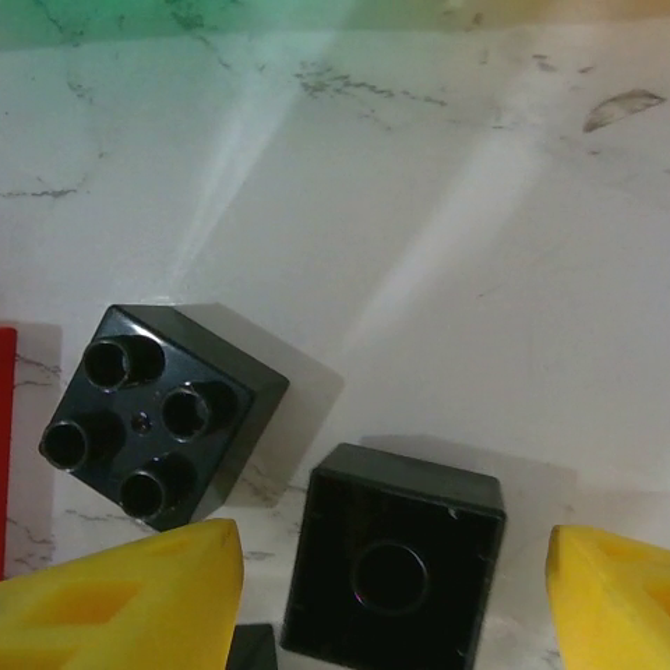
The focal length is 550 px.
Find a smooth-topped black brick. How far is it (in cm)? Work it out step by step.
Pixel: (392, 560)
Opposite edges: (299, 545), (490, 586)
Span in the image = √((490 − 299)² + (586 − 545)²) = 195 px
Real span ≈ 3.2 cm
Distance from the camera = focal length × real span / span in the image = 550 × 3.2 / 195 = 9.0 cm
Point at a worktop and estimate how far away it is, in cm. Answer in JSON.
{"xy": [574, 279], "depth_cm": 10.4}
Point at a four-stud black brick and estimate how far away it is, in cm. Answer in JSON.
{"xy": [162, 413], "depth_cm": 9.2}
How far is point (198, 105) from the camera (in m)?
0.11
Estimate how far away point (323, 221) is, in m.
0.11
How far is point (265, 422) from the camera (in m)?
0.11
